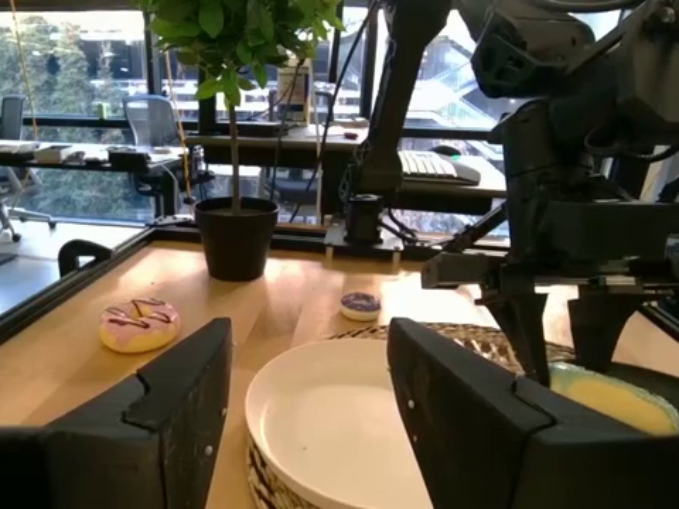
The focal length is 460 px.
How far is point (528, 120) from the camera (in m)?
0.32
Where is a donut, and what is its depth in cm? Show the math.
Position in the image: (137, 323)
Opposite edges: (101, 325), (180, 325)
Apparent size = 180 - 101 = 79 px
Actual size ~ 7.4 cm
Distance from the camera = focal length * actual size / apparent size = 460 * 7.4 / 79 = 43.1 cm
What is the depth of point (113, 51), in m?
3.07
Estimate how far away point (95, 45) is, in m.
3.08
